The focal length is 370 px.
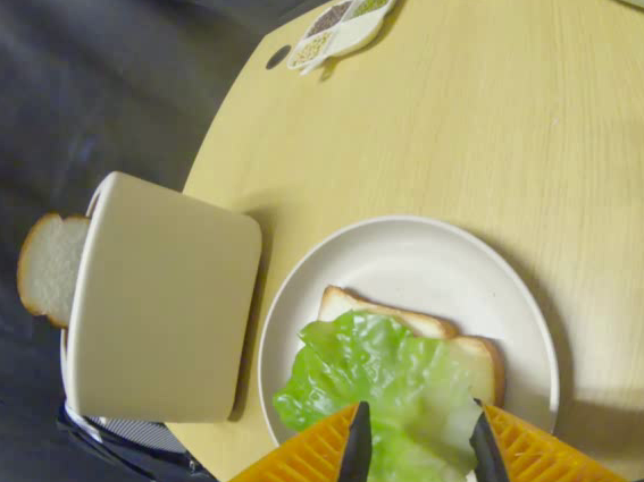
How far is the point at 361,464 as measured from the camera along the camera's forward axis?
10.3 centimetres

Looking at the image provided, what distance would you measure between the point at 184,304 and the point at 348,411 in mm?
211

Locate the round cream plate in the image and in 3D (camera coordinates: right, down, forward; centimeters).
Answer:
[414,262], at (5.6, 1.5, 22.1)

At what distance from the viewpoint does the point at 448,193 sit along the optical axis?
0.23m

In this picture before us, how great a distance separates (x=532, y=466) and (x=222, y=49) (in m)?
0.95

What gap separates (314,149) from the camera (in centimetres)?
36.0

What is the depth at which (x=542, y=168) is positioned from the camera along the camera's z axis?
19.1 cm

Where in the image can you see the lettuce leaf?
[381, 387]

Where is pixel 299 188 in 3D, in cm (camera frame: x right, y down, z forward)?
(-2.3, -5.7, 35.4)

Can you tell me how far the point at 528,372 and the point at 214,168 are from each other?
51.0 cm

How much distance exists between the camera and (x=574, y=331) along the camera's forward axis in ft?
0.50

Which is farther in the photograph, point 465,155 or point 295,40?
point 295,40

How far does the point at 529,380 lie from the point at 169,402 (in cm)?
29.3

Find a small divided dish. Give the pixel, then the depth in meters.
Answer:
[343, 24], 0.404 meters

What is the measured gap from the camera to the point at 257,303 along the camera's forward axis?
35.1cm

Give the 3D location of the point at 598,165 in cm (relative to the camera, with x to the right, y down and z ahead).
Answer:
(15.3, -5.5, 16.6)

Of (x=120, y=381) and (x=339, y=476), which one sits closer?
(x=339, y=476)

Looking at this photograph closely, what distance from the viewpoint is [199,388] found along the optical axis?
0.31 meters

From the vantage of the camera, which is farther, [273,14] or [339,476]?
[273,14]

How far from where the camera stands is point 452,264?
20.0 cm
